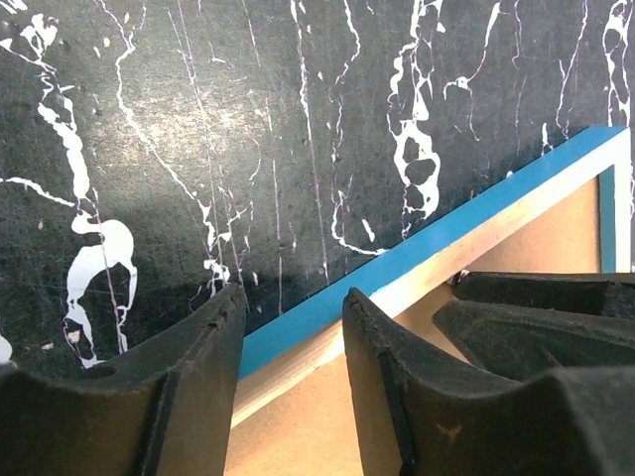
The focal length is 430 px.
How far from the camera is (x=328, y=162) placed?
0.159 m

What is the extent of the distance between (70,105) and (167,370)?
0.264 feet

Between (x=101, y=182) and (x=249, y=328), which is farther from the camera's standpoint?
(x=249, y=328)

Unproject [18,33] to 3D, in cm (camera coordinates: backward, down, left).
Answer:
(-10.2, -5.1, 7.4)

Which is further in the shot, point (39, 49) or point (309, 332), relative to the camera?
point (309, 332)

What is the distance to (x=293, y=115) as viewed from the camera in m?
0.147

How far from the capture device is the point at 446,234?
18.7 centimetres

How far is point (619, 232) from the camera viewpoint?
0.250 meters

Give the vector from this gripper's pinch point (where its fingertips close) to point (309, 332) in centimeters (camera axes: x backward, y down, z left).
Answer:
(-0.4, 1.5, -0.6)

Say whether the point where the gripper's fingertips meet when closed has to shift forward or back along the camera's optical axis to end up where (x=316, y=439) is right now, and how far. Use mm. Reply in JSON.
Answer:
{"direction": "forward", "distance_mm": 21}

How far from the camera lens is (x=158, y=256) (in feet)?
0.433

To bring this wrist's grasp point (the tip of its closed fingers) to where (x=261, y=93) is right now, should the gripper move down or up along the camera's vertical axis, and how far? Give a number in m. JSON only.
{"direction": "up", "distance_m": 0.066}

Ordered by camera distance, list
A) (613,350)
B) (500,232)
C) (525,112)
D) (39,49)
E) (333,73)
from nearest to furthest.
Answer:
(39,49) < (613,350) < (333,73) < (500,232) < (525,112)

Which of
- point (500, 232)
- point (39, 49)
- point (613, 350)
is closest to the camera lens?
point (39, 49)

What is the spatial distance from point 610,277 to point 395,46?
122 millimetres

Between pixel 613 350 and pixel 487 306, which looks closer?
pixel 613 350

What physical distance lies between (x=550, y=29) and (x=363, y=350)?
19.6cm

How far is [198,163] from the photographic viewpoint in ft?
0.437

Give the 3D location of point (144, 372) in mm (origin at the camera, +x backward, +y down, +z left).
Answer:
(-73, 23, 30)

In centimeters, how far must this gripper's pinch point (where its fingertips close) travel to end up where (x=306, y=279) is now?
1.6

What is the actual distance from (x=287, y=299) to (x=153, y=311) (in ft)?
0.161

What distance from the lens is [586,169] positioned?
0.221 metres

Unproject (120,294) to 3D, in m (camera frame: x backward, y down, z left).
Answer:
(-0.128, 0.017, 0.060)

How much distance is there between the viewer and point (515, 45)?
0.201 m

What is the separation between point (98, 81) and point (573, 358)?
0.536 ft

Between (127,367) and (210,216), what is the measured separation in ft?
0.231

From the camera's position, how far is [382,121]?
0.169 meters
